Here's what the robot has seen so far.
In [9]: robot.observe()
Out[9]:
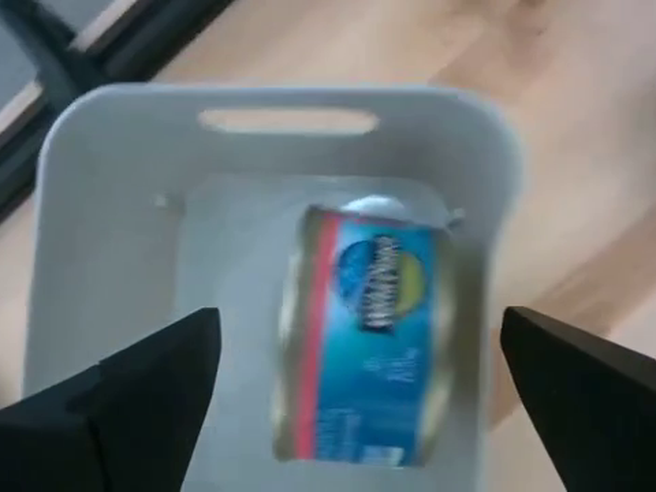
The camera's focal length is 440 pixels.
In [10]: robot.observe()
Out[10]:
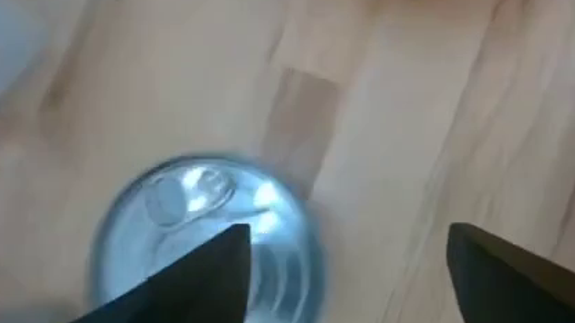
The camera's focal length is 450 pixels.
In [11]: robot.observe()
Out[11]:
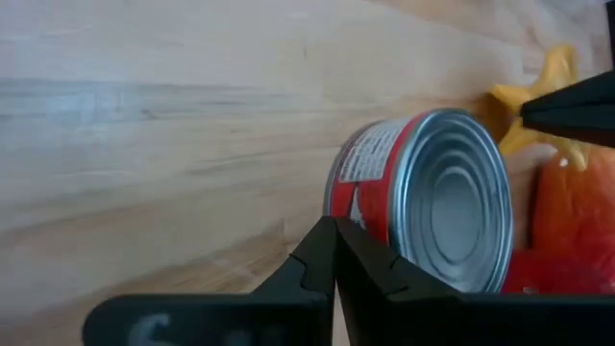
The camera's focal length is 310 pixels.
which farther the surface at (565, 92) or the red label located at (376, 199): The surface at (565, 92)
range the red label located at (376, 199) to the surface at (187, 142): 60mm
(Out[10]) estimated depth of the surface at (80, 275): 203mm
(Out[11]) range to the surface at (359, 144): 118mm
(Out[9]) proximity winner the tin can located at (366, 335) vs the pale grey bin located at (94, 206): The tin can
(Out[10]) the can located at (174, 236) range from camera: 174mm
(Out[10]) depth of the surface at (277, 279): 173mm
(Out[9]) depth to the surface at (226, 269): 203mm
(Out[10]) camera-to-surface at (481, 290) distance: 87mm
